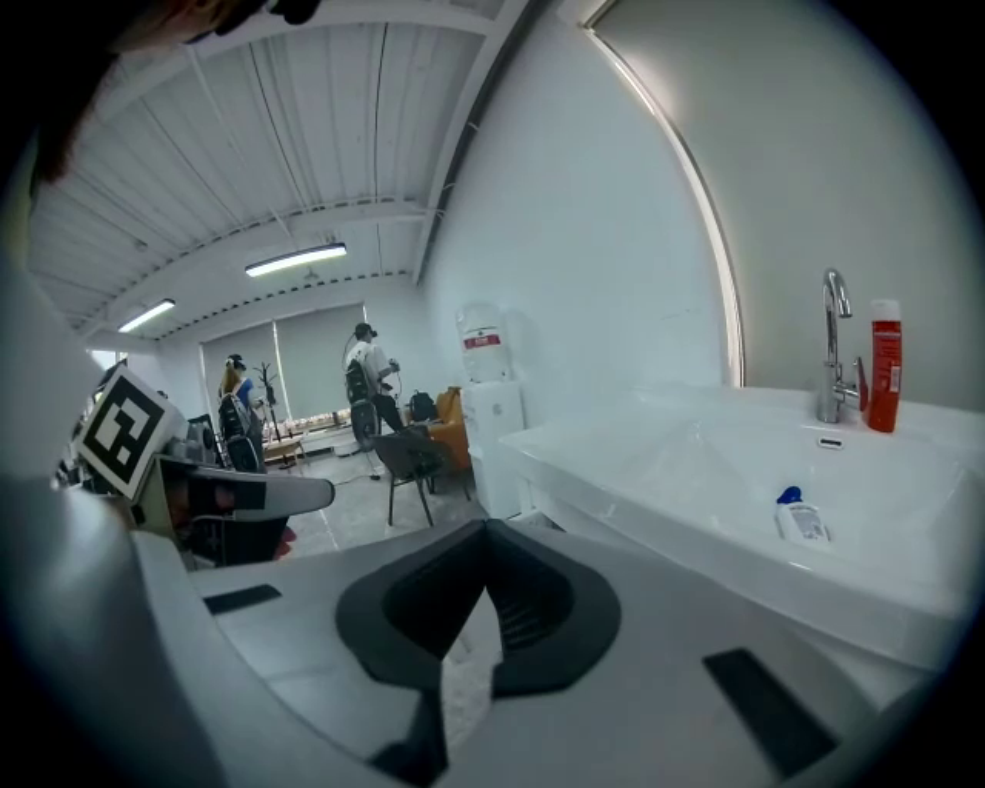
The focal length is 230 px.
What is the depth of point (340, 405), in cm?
346.6
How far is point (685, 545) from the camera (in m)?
0.14
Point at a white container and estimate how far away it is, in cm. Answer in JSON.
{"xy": [484, 351], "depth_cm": 128.5}
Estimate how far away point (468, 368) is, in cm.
136.2
